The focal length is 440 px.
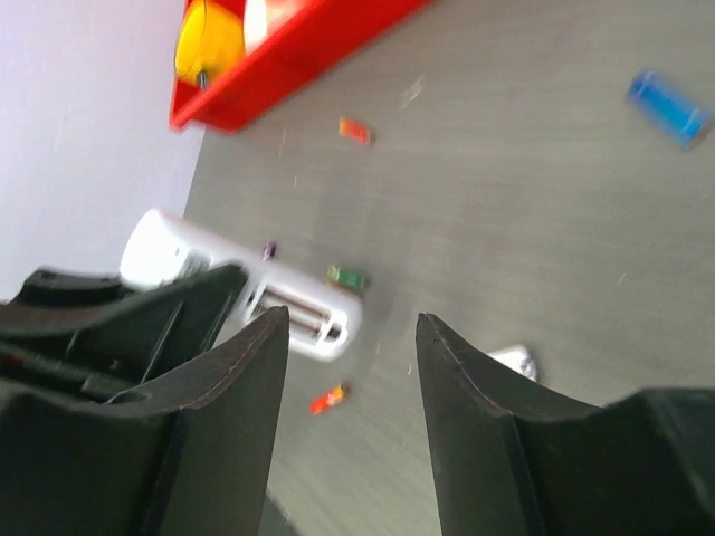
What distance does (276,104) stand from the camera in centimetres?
49.5

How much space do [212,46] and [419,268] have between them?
14.66 inches

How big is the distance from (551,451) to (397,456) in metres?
0.269

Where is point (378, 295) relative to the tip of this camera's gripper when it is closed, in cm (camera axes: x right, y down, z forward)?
(1.7, 0.3, 18.3)

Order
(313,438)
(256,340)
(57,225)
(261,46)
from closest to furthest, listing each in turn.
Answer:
(256,340) < (313,438) < (261,46) < (57,225)

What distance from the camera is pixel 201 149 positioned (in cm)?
64.6

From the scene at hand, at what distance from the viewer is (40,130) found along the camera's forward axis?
584mm

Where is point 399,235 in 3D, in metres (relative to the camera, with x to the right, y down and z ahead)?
(0.030, -0.024, 0.325)

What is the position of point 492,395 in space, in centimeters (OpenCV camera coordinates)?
(2.4, 2.3, 7.8)

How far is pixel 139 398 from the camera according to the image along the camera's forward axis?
0.073 m

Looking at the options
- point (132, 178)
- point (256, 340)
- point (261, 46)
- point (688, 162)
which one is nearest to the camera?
point (256, 340)

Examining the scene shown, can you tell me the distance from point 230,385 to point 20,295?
22.8 centimetres

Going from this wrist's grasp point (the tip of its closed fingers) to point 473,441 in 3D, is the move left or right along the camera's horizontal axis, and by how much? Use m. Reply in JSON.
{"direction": "right", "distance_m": 0.023}

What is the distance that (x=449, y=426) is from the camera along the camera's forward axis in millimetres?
97

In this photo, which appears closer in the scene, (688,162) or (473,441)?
(473,441)

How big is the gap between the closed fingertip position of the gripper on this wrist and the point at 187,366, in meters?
0.065

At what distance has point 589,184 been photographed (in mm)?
229

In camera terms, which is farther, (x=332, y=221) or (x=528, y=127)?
(x=332, y=221)

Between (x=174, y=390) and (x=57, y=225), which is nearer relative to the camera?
(x=174, y=390)

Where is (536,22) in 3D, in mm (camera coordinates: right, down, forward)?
(109, -150, 265)

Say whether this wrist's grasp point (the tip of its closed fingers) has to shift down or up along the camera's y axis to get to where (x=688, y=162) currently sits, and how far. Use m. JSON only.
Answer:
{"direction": "up", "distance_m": 0.066}

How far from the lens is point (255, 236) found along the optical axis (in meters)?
0.486

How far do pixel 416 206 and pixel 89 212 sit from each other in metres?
0.550

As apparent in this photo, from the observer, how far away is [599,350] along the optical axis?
0.214 meters

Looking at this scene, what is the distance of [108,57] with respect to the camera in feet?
1.996

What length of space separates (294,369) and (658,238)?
0.298 metres

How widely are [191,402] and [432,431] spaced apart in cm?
7.0
